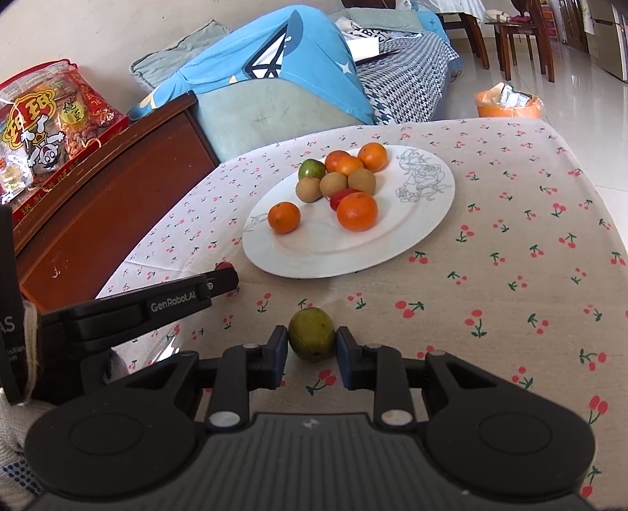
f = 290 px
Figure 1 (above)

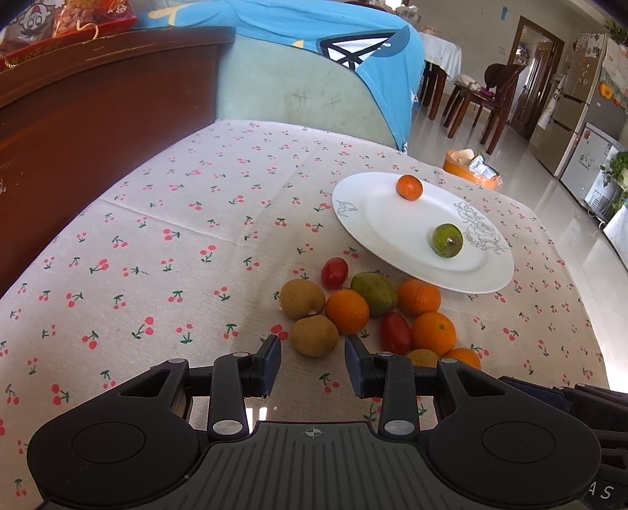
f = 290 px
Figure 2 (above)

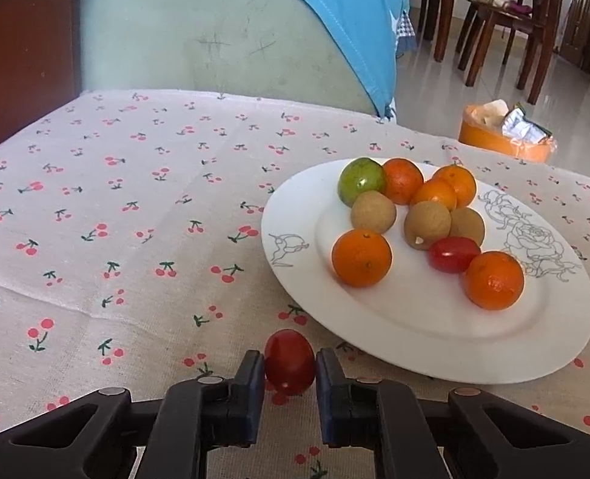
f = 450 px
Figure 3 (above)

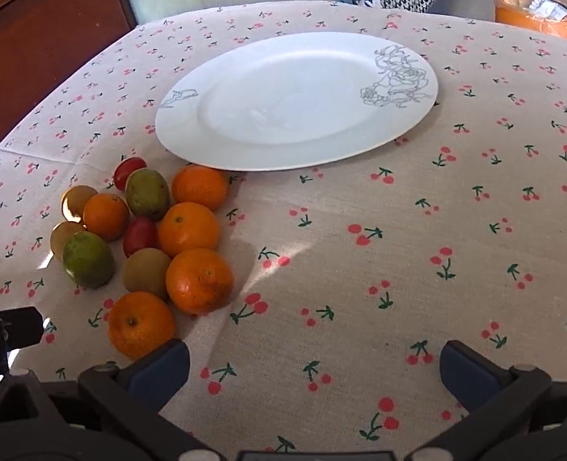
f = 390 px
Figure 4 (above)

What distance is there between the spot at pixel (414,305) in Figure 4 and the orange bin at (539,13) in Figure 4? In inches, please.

28.5in

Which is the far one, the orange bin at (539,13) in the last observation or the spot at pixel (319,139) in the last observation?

the orange bin at (539,13) in the last observation

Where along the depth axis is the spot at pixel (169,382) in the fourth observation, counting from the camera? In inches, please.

4.5in

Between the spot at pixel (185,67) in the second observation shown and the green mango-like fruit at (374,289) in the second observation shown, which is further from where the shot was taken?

the spot at pixel (185,67) in the second observation shown

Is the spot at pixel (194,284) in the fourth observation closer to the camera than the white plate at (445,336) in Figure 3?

yes

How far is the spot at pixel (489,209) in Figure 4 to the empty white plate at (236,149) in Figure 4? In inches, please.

6.1in

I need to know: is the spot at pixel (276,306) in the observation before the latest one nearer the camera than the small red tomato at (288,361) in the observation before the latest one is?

no

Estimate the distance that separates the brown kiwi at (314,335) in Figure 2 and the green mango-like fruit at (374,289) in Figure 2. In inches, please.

2.3in

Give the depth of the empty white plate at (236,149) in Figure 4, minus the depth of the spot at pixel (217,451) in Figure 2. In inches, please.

7.6in

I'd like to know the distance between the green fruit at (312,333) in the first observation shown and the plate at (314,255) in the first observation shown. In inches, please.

3.8in

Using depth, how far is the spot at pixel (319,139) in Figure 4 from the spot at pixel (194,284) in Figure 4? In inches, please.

4.7in

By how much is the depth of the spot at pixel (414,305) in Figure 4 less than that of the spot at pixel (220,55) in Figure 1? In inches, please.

8.6in

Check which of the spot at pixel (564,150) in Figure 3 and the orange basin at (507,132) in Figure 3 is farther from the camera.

the spot at pixel (564,150) in Figure 3

